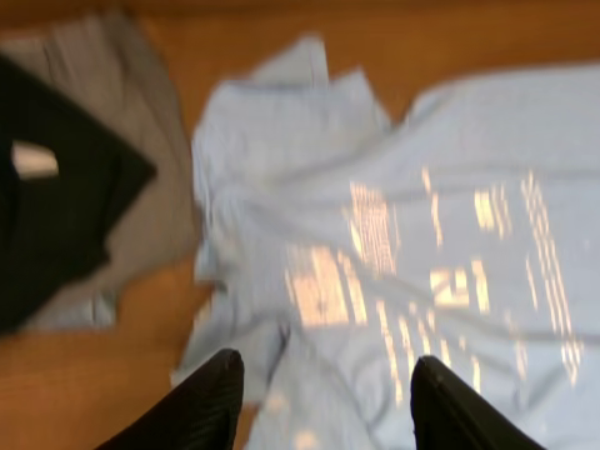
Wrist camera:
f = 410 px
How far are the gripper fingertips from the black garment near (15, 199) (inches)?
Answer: 13.5 inches.
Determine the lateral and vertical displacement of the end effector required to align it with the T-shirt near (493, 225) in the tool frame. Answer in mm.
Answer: Aligning the claw with the T-shirt near (493, 225) in the end effector's frame takes 188 millimetres to the right and 134 millimetres down.
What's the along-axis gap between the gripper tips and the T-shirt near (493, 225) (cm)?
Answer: 35.3 centimetres more.
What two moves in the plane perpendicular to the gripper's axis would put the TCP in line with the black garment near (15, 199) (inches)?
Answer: The gripper should go 9.9 inches to the left and 2.0 inches down.
